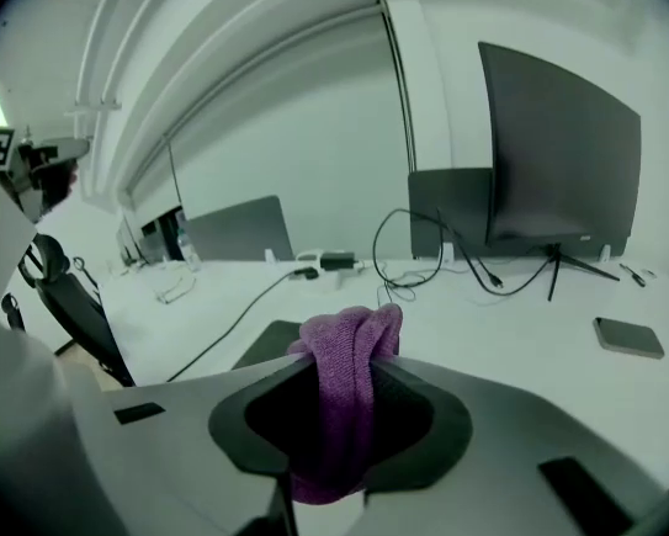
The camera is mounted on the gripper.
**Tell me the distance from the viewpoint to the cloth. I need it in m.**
roughly 0.094 meters

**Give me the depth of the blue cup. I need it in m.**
not visible

